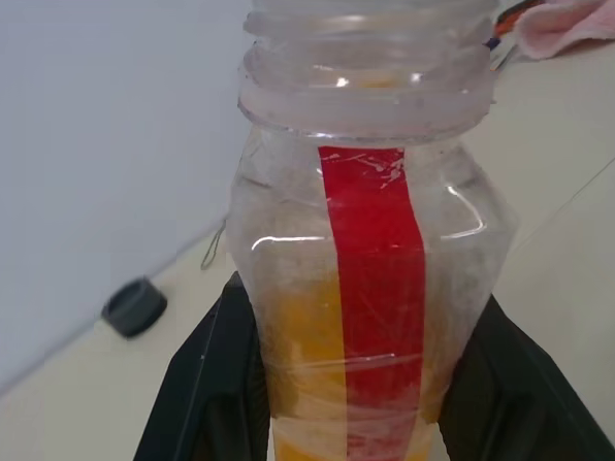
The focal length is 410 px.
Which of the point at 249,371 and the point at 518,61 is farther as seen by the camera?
the point at 518,61

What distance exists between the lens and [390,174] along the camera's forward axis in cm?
6.4

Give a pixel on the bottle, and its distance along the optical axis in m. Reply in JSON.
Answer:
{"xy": [376, 299], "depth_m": 0.058}

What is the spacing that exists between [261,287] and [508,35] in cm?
68.7

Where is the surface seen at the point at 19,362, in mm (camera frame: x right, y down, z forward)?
(-375, 172, 522)

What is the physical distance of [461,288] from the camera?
0.06 metres

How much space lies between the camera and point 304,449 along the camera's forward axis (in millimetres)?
73

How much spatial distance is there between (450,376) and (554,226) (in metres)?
0.26

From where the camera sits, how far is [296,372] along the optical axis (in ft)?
0.21

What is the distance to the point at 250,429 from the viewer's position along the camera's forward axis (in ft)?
0.20

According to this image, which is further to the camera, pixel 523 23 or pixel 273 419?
pixel 523 23

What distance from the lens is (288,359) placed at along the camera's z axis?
0.06m

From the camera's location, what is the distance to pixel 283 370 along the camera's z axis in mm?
66

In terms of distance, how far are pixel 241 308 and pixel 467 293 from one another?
0.04m

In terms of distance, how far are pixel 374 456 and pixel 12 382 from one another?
625 mm

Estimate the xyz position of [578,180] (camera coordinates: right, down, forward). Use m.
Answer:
(0.204, -0.037, 0.304)

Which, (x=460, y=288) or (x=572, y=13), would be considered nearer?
(x=460, y=288)

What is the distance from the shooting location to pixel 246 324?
6.7 cm
